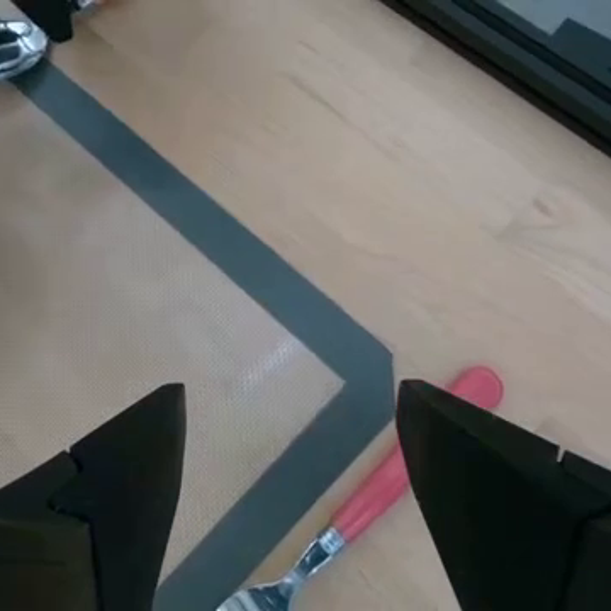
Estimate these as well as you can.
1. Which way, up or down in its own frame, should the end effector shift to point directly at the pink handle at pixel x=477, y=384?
down
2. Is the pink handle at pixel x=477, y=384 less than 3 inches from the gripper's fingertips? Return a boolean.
false
